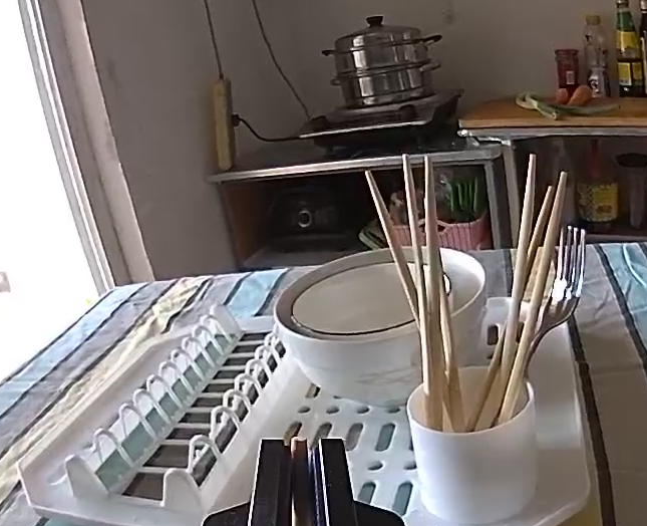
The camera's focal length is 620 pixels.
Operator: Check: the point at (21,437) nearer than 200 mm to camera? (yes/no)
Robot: No.
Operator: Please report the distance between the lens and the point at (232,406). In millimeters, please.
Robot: 444 mm.
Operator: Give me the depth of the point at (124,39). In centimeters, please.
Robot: 129.9 cm.
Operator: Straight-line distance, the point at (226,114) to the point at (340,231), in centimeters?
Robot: 41.7 cm.
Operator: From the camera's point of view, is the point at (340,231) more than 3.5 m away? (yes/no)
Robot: No.
